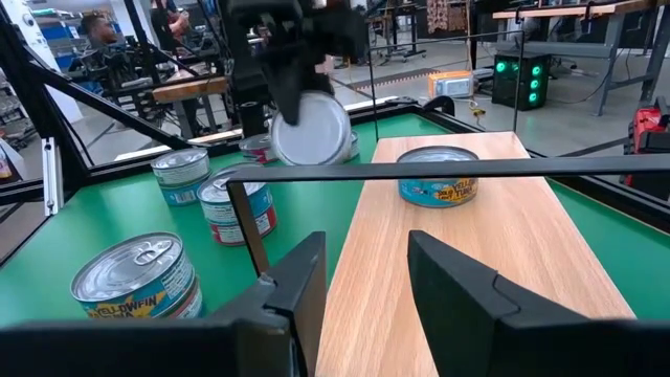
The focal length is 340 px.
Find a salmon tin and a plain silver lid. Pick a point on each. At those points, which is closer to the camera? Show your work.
Salmon tin: pixel (180, 167), depth ≈ 51.6 cm
Plain silver lid: pixel (310, 142), depth ≈ 35.1 cm
Depths: 35.1 < 51.6
Closer: plain silver lid
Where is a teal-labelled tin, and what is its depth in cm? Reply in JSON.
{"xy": [180, 195], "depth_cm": 53.1}
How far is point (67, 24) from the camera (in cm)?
358.5
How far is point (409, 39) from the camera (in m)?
5.190
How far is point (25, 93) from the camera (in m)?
0.607
